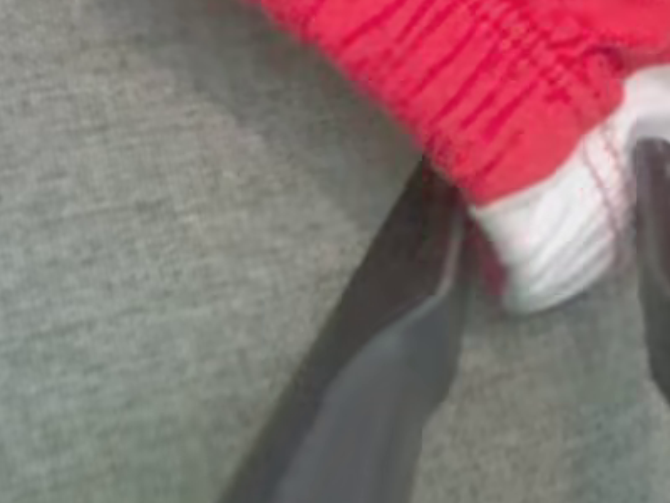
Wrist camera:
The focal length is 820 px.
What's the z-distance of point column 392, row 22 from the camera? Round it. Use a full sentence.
From the lens, point column 392, row 22 is about 9 cm away.
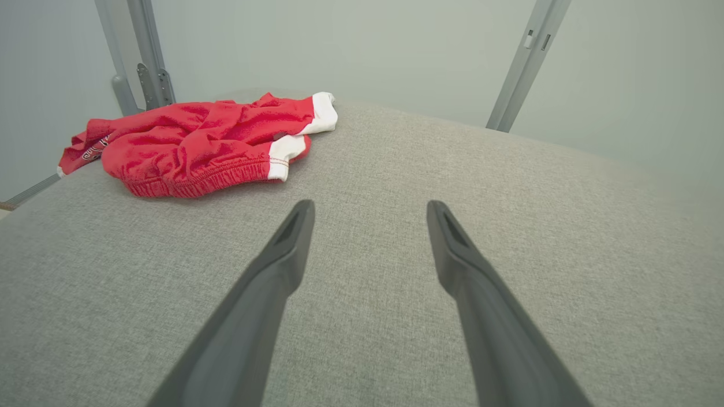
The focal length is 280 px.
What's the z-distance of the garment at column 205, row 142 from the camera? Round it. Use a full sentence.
From the lens, the garment at column 205, row 142 is about 22 cm away.
